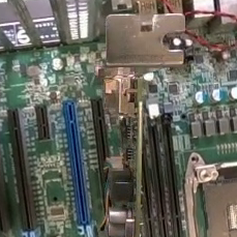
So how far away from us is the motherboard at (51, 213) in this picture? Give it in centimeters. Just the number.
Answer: 29.7
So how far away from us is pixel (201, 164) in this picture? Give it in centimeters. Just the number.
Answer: 30.8
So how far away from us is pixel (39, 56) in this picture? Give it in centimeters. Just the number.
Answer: 30.6
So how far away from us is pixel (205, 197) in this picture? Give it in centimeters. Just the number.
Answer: 30.4
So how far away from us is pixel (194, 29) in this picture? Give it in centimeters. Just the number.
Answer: 31.3
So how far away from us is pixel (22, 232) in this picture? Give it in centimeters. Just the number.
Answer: 29.2
